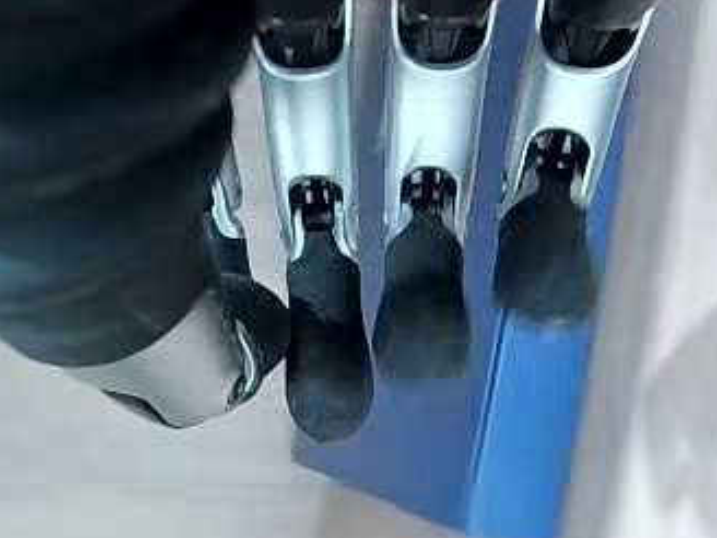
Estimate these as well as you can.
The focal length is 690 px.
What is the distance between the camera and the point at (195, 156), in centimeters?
approx. 6.6 centimeters
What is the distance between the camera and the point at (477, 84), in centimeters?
approx. 12.6 centimeters
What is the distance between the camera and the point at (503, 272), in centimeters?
approx. 12.5 centimeters
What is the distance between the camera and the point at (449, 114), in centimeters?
approx. 12.6 centimeters
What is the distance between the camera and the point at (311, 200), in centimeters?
approx. 12.4 centimeters
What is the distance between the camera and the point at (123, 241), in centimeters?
approx. 6.3 centimeters
